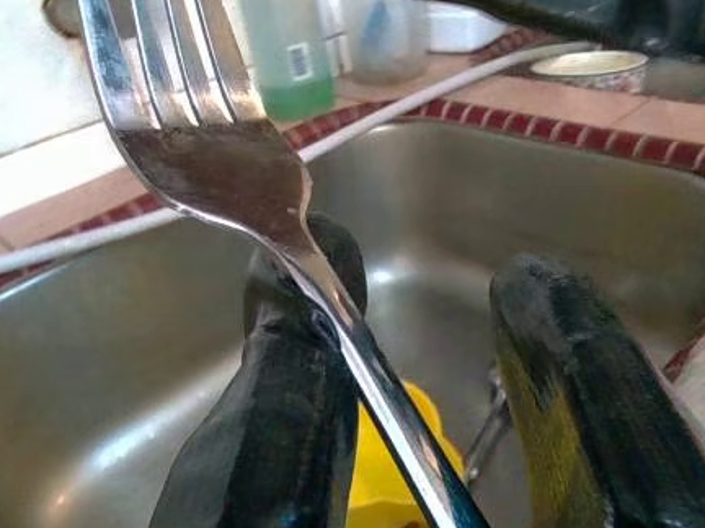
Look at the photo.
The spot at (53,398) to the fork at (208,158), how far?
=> 13.9 inches
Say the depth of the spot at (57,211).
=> 17.6 inches
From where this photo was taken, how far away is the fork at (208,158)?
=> 4.2 inches
